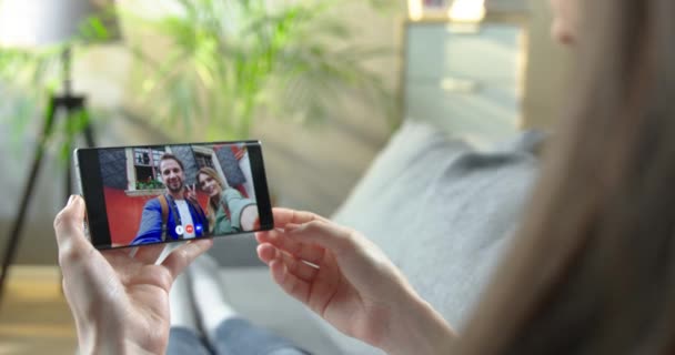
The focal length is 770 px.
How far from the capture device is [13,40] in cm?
229

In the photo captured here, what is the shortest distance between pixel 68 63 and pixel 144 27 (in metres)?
0.58

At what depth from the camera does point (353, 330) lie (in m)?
0.86

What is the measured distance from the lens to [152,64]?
3066 mm

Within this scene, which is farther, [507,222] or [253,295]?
[253,295]

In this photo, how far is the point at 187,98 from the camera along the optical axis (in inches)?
101

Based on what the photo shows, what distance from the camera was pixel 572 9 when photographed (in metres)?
0.35

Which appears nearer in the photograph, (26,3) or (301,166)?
(26,3)

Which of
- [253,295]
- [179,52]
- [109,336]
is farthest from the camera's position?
[179,52]

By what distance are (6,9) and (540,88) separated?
6.29 ft

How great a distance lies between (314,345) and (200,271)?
352mm

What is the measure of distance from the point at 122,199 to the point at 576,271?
59cm

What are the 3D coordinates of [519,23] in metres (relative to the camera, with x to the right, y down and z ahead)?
(0.68, -0.58, 2.87)

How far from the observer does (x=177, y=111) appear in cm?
262

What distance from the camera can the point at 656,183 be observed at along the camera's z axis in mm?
304

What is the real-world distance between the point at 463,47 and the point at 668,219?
2.69 metres

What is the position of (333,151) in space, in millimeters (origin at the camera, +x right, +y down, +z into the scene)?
(-16, -111, 3254)

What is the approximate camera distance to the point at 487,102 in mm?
2934

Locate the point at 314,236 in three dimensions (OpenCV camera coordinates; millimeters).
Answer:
(-24, 62, 797)

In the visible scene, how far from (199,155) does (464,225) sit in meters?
0.39

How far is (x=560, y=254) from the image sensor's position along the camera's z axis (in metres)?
0.32

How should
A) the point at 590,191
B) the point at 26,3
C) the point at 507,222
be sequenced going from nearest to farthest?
the point at 590,191
the point at 507,222
the point at 26,3

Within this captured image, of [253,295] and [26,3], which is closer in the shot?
[253,295]
